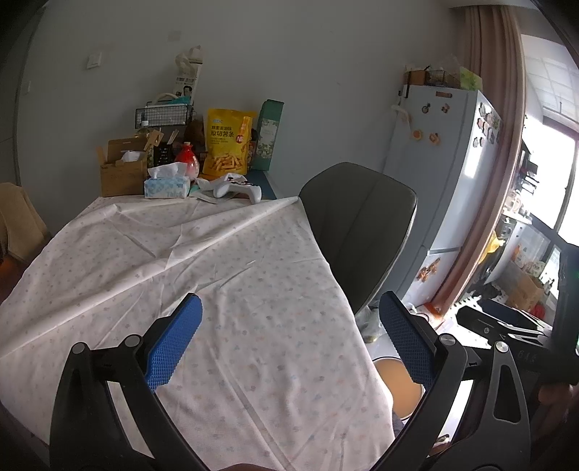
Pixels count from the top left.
Q1. What's the spatial distance between the tablecloth at (217, 261) and the white game controller at (239, 190)? Round it.
A1. The 3D distance between the tablecloth at (217, 261) and the white game controller at (239, 190) comes to 33 cm.

Q2. Give me the depth of the yellow snack bag at (228, 145). Round it.
A2. From the lens, the yellow snack bag at (228, 145) is about 83 cm away.

Q3. Depth check: which is nearer the camera, the cardboard box at (121, 170) or the spot at pixel (246, 370)?
A3. Of the cardboard box at (121, 170) and the spot at pixel (246, 370), nearest the camera position is the spot at pixel (246, 370).

Q4. Does the gap between the lens and the tissue box at (167, 183) exceed 100 cm?
A4. Nope.

Q5. More than 70 cm between the camera and the tablecloth at (217, 261)?
A5. Nope.

Q6. whats closer to the camera the spot at pixel (257, 252) or the white game controller at (239, 190)
A6. Between the spot at pixel (257, 252) and the white game controller at (239, 190), the one closer to the camera is the spot at pixel (257, 252).

